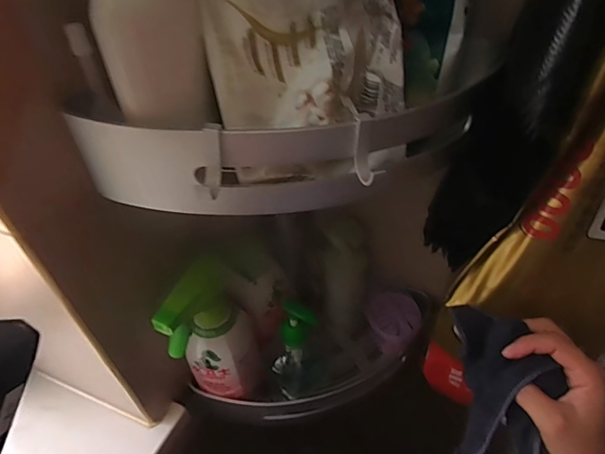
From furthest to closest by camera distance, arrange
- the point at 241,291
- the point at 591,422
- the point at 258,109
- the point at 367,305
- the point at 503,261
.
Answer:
the point at 367,305, the point at 241,291, the point at 503,261, the point at 591,422, the point at 258,109

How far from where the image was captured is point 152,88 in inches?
9.44

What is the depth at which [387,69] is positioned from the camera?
253 millimetres

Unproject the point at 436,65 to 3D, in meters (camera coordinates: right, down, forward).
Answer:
(0.091, -0.109, 0.271)

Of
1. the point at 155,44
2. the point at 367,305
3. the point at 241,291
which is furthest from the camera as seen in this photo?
the point at 367,305

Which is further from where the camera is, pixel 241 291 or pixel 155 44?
pixel 241 291

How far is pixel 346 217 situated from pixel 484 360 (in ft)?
0.74

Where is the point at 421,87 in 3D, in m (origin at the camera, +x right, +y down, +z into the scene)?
(0.084, -0.098, 0.282)

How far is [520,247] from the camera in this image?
12.83 inches

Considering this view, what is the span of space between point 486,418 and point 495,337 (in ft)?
0.21

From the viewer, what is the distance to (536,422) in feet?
0.96

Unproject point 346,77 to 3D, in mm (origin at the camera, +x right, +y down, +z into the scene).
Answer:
(29, -94, 261)

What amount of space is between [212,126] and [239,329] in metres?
0.27

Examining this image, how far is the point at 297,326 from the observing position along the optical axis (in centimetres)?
45.4

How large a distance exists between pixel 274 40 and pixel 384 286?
0.39 meters

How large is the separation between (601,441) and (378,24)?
32.5 cm

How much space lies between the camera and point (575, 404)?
0.29 m

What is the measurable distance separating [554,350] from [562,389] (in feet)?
0.11

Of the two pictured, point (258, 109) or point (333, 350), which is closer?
point (258, 109)

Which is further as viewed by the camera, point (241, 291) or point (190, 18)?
point (241, 291)

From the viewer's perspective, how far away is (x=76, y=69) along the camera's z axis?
248 mm

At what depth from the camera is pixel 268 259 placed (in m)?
0.49

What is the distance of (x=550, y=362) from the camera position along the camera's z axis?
11.92 inches
